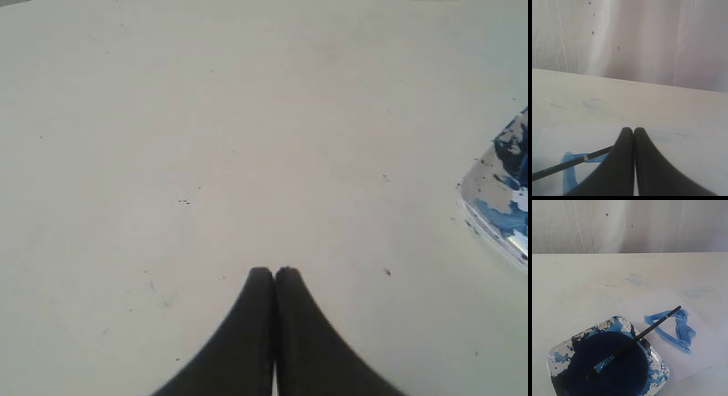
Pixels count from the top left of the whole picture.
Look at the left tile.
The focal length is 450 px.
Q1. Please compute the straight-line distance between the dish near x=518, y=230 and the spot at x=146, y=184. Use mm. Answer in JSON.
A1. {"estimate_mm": 246}

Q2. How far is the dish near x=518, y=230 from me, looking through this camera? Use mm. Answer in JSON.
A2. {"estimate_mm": 259}

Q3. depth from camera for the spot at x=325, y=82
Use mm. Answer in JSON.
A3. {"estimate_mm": 398}

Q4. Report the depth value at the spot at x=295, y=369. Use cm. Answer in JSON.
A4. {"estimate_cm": 7.4}

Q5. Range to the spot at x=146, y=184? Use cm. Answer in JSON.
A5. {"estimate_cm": 33.5}

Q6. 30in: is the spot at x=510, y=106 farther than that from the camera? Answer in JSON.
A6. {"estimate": false}

